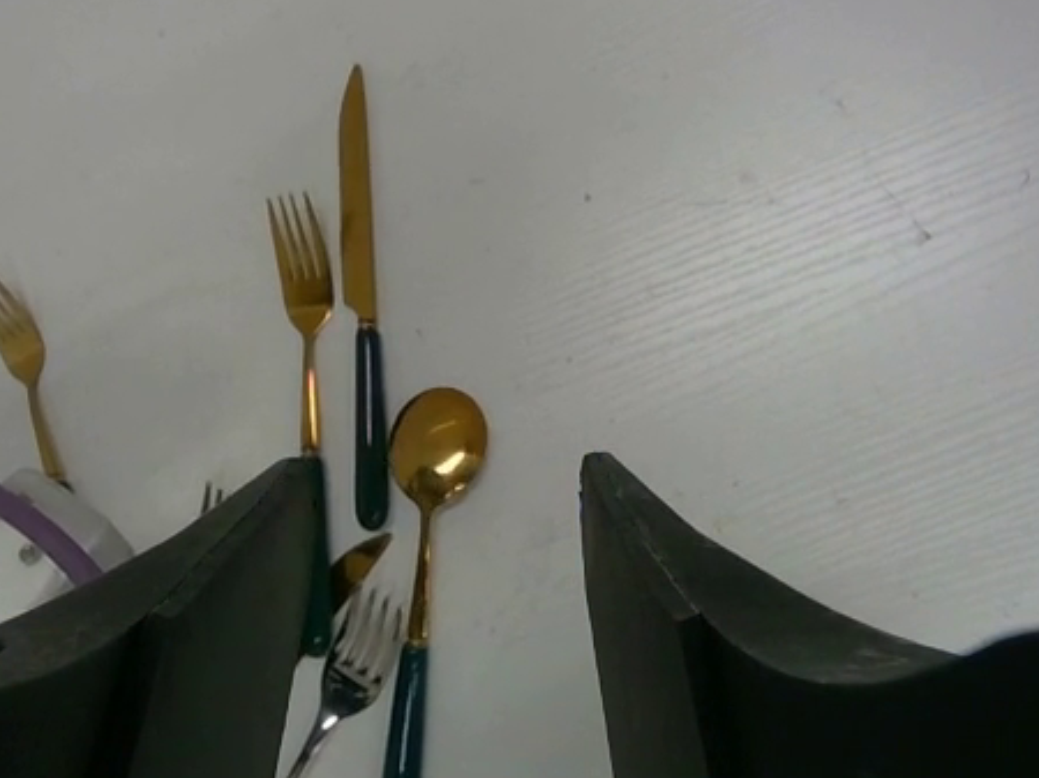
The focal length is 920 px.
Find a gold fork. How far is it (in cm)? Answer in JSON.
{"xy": [3, 315], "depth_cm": 43.9}
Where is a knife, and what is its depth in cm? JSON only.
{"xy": [359, 241], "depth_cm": 38.7}
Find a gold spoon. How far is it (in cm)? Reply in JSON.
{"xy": [439, 437], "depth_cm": 36.6}
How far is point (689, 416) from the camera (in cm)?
34.1
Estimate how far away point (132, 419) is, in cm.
41.4
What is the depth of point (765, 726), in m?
0.052
